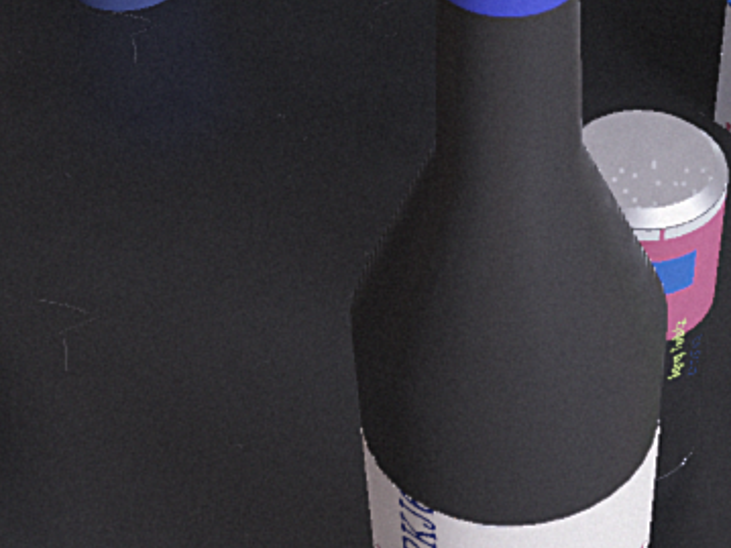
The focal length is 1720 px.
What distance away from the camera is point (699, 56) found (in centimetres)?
76.4

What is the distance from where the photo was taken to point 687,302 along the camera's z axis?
0.53 meters

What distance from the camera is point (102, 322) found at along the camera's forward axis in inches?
26.48

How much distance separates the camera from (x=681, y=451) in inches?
23.35

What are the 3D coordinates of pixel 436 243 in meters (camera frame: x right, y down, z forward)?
(0.015, -0.007, 0.375)

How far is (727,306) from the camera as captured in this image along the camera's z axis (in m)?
0.66

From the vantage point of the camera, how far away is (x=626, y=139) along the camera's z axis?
52.8 centimetres

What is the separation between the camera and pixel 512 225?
36.5cm

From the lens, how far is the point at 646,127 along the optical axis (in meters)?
0.53

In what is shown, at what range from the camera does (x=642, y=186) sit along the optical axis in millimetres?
513
